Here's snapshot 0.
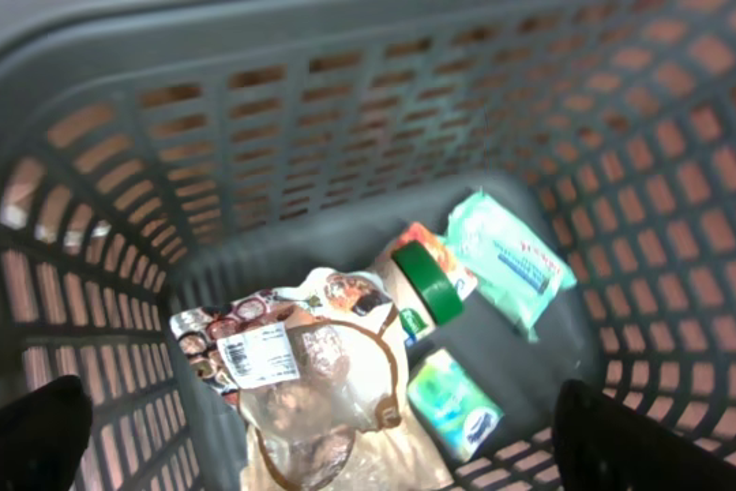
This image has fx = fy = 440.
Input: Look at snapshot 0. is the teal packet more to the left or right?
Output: right
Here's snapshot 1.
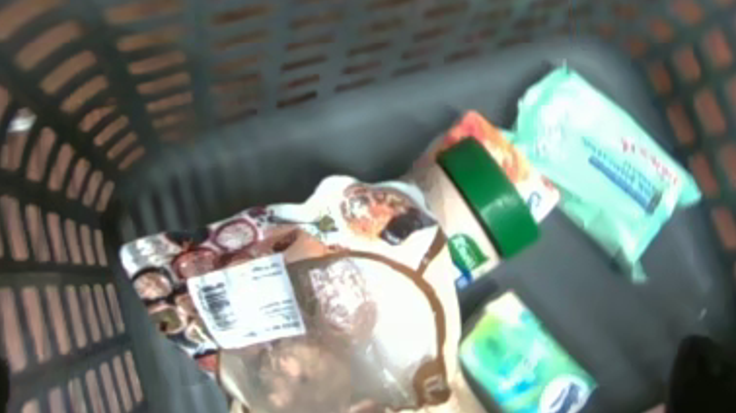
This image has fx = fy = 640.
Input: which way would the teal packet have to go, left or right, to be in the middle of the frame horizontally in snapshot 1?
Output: left
